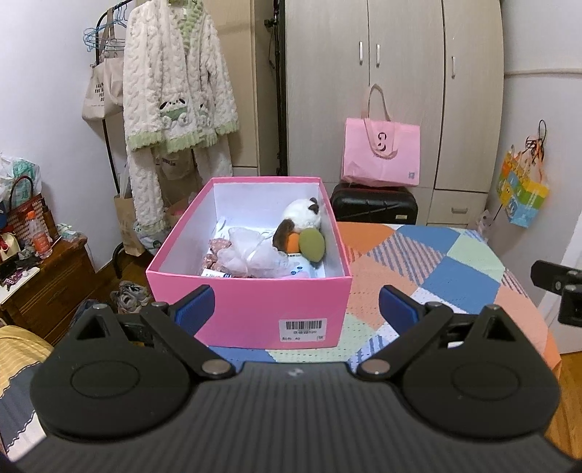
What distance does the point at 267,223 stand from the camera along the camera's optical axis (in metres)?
0.53

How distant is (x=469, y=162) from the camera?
1084 millimetres

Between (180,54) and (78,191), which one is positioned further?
(78,191)

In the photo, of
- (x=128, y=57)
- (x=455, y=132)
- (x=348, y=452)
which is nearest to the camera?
(x=348, y=452)

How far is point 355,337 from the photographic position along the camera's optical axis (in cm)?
30.7

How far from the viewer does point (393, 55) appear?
3.013 feet

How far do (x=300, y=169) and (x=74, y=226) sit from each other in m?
1.18

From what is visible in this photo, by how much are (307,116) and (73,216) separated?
1246 millimetres

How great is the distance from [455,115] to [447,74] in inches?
7.56

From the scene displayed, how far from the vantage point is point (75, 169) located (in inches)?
39.99

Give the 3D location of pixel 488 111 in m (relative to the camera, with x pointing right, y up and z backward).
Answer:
(0.909, 0.531, -0.949)

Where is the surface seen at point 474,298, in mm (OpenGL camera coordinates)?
(281, -114, -344)

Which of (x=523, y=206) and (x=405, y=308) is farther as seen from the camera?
(x=523, y=206)

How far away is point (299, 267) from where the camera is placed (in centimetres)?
39.6

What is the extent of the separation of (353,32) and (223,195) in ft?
3.01

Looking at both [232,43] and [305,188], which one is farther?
[232,43]

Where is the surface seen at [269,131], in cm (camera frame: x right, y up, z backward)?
(-12.7, 48.5, -134.0)

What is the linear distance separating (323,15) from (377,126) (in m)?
0.54

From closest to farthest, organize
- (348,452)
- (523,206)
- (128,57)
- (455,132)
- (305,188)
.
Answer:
(348,452), (305,188), (128,57), (523,206), (455,132)

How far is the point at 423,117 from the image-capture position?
1.02 meters

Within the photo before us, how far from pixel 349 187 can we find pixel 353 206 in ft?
0.38

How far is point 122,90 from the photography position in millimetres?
925

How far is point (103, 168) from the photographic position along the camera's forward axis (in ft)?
3.90
